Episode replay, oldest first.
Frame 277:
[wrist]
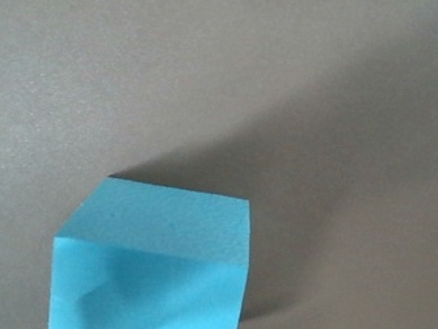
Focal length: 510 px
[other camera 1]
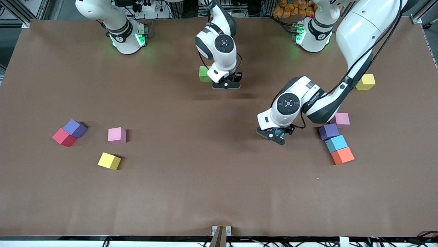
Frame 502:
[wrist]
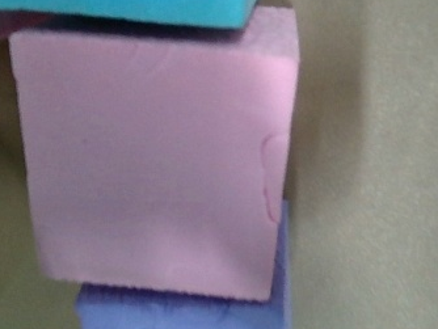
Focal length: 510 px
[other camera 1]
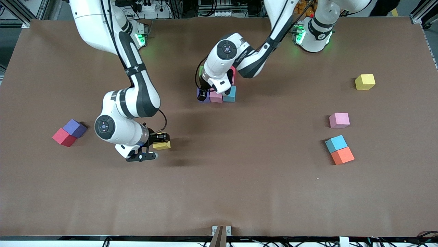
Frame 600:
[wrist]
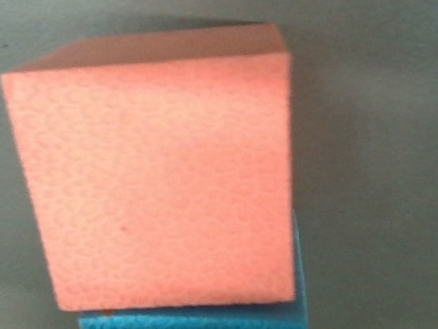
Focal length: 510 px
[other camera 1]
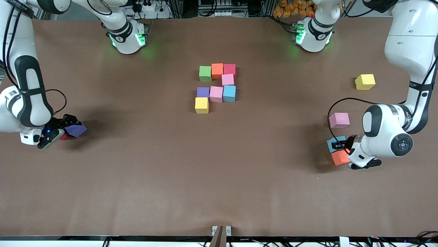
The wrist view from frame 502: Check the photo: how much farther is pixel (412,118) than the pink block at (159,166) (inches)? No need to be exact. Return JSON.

{"estimate_in": 2}

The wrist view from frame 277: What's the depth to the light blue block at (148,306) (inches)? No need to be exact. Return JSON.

{"estimate_in": 6}

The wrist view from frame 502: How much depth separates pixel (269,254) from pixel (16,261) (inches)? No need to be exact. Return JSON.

{"estimate_in": 3}

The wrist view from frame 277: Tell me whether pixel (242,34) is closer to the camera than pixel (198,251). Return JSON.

{"estimate": false}

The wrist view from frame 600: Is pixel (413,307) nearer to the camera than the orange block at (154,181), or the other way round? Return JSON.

{"estimate": "orange block at (154,181)"}

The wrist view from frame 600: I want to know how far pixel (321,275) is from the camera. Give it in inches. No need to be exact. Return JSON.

{"estimate_in": 8}

